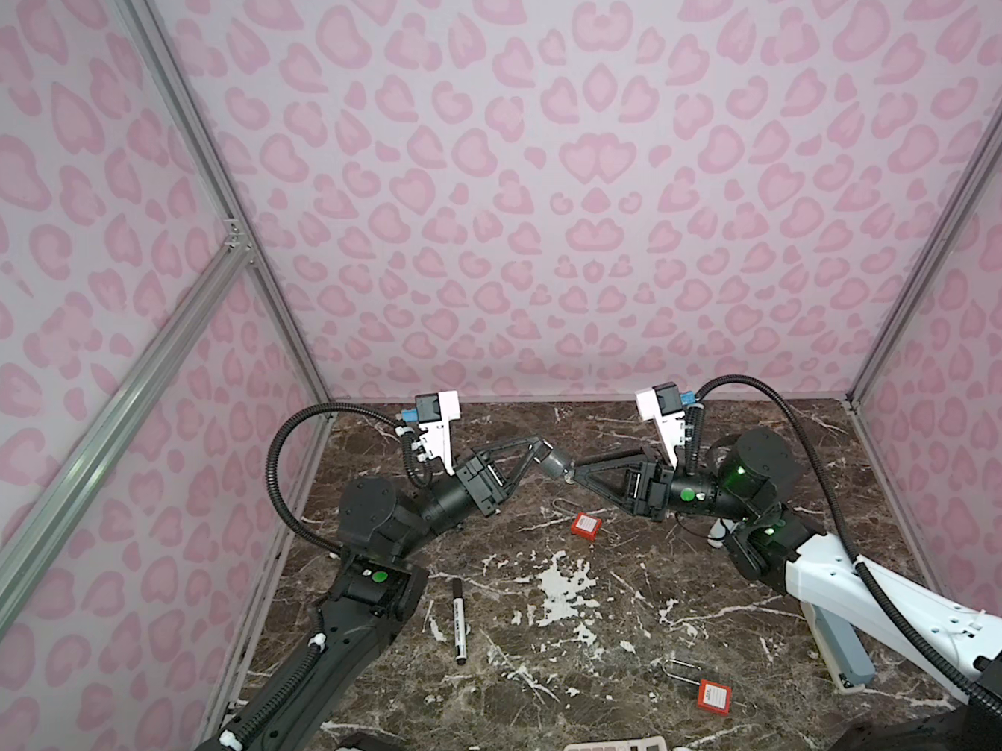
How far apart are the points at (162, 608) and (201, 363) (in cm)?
37.0
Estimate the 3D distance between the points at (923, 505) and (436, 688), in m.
0.945
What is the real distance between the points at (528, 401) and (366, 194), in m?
0.508
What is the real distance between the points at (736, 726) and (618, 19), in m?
1.004
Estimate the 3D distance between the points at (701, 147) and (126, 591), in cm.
103.5
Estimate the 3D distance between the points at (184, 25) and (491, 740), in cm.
106.4
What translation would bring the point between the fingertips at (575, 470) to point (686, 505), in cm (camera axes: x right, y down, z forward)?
12.2, 3.8, -1.9
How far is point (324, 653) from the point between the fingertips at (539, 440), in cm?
30.4
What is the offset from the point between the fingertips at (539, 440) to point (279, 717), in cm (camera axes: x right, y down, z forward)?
-20.0, 22.4, -19.6
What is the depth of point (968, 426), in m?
0.955
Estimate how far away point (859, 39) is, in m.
0.771
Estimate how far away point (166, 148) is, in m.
0.795
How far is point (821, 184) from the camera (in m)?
0.920
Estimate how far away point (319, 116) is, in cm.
83.7
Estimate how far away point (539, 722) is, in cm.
81.3
